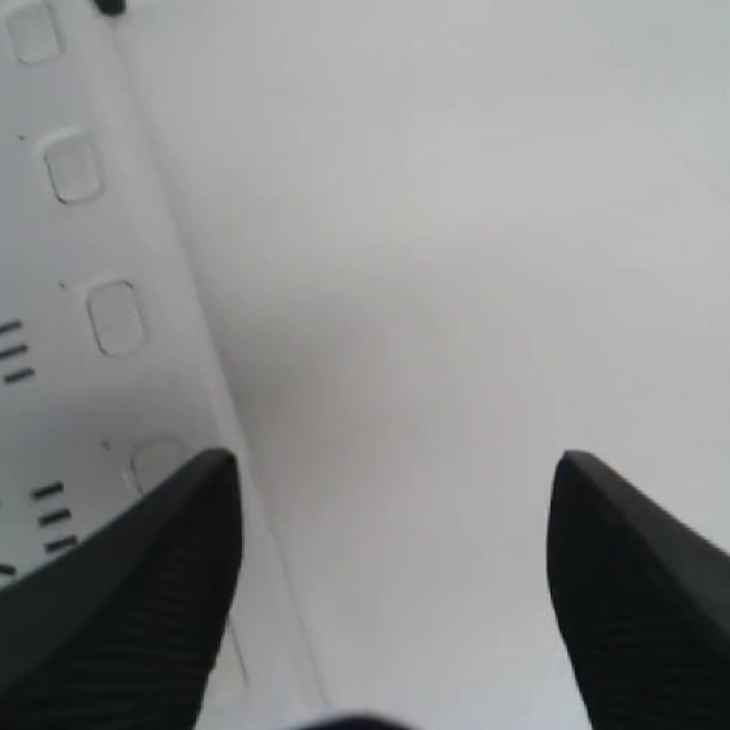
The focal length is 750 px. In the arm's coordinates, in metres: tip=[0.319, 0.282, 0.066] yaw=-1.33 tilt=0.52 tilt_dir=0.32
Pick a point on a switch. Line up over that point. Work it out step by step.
Switch: at (114, 307)
Spot straight below the gripper: (397, 511)
Error right in the picture ~ -0.070 m
Error up in the picture ~ 0.049 m
Picture right, in the arm's axes = (cos(yaw), sin(yaw)) = (cos(-1.33), sin(-1.33)) = (0.238, -0.971)
Picture up, in the arm's axes = (-sin(yaw), cos(yaw)) = (0.971, 0.238)
Move = error right * picture right + error up * picture up = -0.070 * (0.238, -0.971) + 0.049 * (0.971, 0.238) = (0.031, 0.080) m
Target = tip + move = (0.319, 0.282) + (0.031, 0.080) = (0.350, 0.362) m
Length of the move = sqrt(0.031**2 + 0.080**2) = 0.086 m
Already lined up (within 0.02 m)? 0.086 >= 0.02, so no
